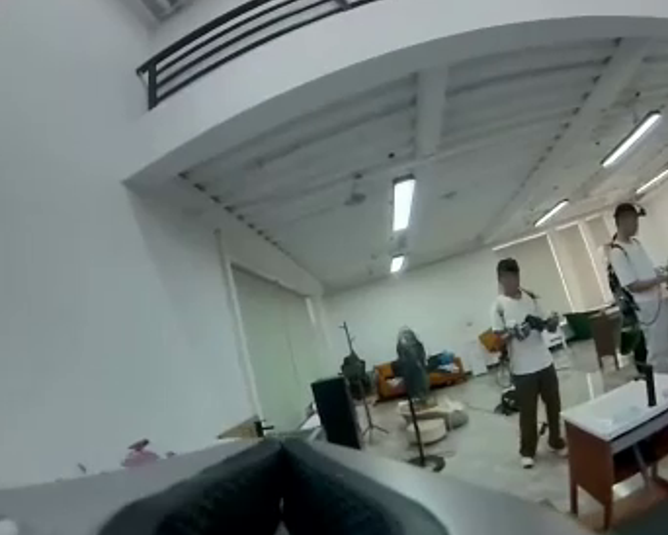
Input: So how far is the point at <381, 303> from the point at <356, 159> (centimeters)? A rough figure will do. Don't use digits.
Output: three hundred thirty-seven centimetres
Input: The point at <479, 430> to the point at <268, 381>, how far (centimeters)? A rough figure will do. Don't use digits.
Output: two hundred forty-eight centimetres
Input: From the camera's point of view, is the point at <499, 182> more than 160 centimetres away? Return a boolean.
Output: true
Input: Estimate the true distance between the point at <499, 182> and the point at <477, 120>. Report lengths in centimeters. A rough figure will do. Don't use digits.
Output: one hundred sixty-four centimetres
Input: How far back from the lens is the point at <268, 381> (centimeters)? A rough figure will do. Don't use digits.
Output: three hundred centimetres
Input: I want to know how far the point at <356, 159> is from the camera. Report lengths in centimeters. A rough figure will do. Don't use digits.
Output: two hundred fifty-two centimetres
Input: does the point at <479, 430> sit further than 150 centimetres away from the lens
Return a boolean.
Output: true
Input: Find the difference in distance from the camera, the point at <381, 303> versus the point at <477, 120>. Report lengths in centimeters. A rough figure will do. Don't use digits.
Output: three hundred one centimetres
